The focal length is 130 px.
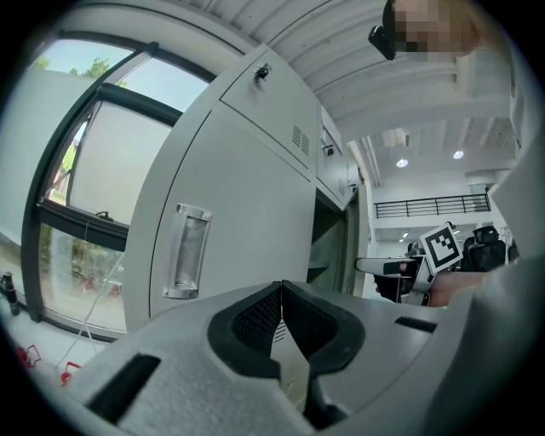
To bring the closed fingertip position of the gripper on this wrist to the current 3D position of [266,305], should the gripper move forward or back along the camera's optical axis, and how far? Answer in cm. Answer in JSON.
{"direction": "back", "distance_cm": 3.0}

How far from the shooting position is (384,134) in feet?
9.563

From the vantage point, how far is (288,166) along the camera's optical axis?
0.260 meters

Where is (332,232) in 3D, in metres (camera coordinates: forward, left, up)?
(0.522, -0.242, -0.059)

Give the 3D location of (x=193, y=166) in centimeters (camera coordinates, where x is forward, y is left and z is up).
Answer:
(13.6, 10.0, 6.3)

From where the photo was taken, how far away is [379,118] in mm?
1005

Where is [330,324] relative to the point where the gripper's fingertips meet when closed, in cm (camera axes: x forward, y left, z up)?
(-5.8, -2.0, -0.1)

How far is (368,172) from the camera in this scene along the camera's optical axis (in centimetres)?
459.5

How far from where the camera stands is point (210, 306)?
6.2 centimetres

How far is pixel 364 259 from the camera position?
19.9 cm

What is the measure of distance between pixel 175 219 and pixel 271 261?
156 mm

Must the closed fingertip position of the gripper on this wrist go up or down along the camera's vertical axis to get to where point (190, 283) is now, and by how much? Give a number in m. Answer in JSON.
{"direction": "down", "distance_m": 0.024}

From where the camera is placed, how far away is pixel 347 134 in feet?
4.518

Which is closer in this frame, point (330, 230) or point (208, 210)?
point (208, 210)

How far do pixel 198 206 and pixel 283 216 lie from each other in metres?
0.149

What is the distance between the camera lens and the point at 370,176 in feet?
15.716

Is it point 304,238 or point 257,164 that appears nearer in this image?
point 257,164

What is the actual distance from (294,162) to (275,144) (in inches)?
2.41

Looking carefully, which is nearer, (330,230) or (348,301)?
(348,301)

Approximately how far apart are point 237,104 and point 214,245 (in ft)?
0.777

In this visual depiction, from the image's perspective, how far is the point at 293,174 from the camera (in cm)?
27.1

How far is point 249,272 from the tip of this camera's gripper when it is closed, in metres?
0.092

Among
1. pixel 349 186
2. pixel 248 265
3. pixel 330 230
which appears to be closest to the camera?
pixel 248 265

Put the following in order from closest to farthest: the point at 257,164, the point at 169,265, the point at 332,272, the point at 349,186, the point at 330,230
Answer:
the point at 169,265 < the point at 257,164 < the point at 332,272 < the point at 330,230 < the point at 349,186

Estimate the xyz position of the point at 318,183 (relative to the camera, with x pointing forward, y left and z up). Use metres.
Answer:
(0.351, -0.123, 0.099)

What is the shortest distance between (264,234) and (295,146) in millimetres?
224

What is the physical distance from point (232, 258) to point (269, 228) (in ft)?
0.256
